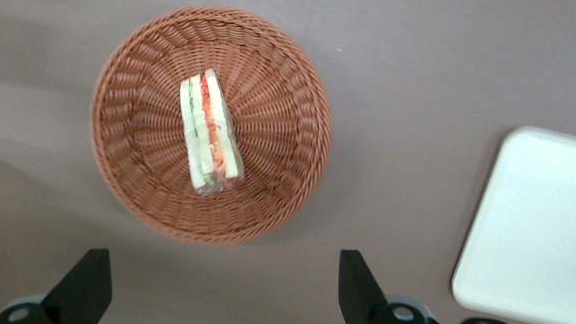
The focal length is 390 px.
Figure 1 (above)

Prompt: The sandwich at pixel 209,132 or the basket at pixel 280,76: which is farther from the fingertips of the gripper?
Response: basket

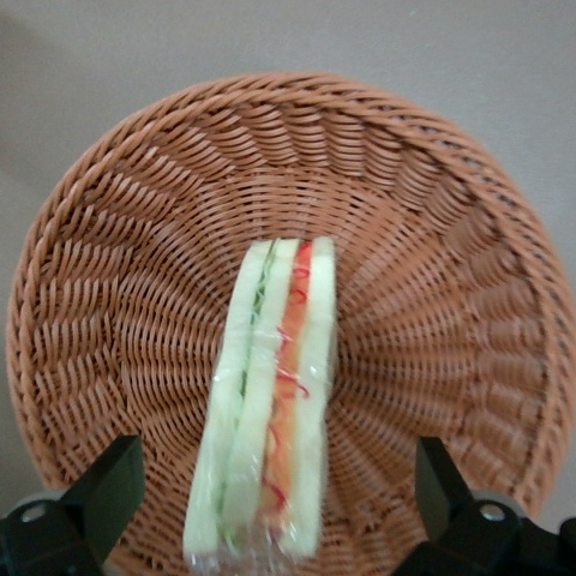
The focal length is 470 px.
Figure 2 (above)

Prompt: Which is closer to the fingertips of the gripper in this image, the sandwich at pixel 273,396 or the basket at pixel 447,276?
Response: sandwich

